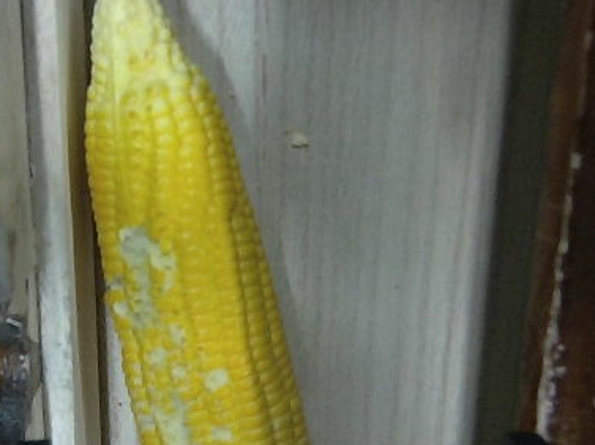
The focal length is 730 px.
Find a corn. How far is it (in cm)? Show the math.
Pixel: (190, 299)
Edge pixels: (106, 292), (263, 254)
Span in the image = √((263 − 106)² + (292 − 254)²) = 162 px
True span ≈ 4.1 cm
Depth = focal length × true span / span in the image = 730 × 4.1 / 162 = 18.5 cm
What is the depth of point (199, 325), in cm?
18.4
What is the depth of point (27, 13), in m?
0.158
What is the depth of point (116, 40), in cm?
17.2
